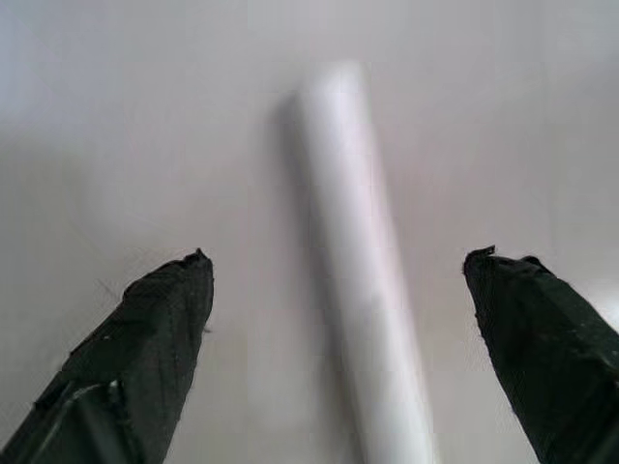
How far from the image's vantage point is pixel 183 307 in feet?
0.269

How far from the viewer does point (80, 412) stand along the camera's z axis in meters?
0.057

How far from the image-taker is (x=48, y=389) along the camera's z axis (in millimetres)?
60

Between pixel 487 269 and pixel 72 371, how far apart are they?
86 mm

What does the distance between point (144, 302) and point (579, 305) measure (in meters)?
0.080

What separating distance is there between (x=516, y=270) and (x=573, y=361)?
24 millimetres

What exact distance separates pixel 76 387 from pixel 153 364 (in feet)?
0.039

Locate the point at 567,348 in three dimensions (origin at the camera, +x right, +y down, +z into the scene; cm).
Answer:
(4.2, 2.0, 6.3)

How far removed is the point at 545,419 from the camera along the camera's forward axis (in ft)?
0.233

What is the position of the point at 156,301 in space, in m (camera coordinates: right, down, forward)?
(-0.029, 0.014, 0.074)

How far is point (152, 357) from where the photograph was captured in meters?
0.066

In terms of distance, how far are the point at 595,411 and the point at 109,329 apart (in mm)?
80

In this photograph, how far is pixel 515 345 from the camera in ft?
0.258

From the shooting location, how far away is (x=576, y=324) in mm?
65

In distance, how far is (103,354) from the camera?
62 millimetres

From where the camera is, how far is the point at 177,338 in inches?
3.06

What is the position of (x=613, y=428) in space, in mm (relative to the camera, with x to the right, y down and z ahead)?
(44, 29, 56)

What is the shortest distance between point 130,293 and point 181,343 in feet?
0.049
